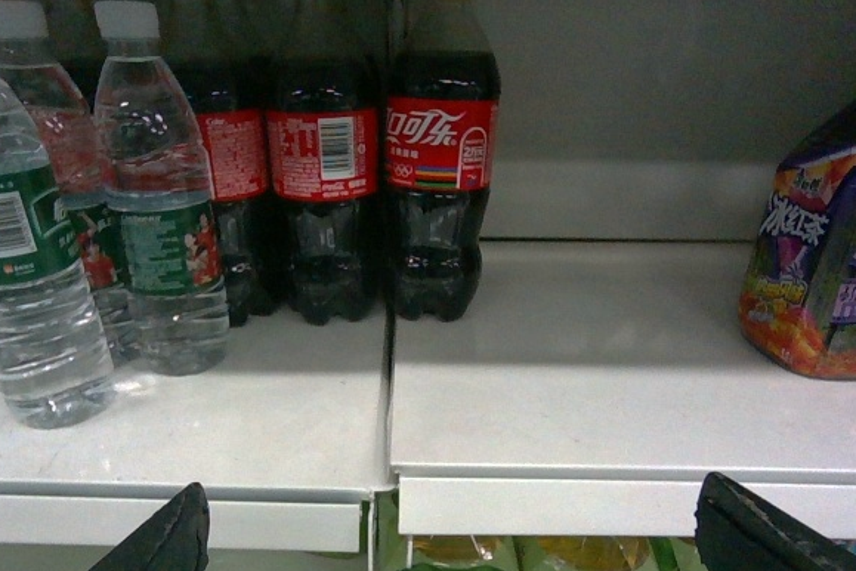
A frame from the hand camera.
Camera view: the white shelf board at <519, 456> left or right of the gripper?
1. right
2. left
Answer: 1
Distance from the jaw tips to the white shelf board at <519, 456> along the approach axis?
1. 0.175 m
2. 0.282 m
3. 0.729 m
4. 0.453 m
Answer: 1
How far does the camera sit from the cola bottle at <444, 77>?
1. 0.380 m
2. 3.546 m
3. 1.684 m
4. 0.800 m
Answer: 1
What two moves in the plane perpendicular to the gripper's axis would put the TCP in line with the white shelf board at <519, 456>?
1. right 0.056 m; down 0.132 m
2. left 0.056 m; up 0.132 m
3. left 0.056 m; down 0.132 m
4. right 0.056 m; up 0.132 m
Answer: 1
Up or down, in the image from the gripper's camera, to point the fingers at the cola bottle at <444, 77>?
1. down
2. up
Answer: 2
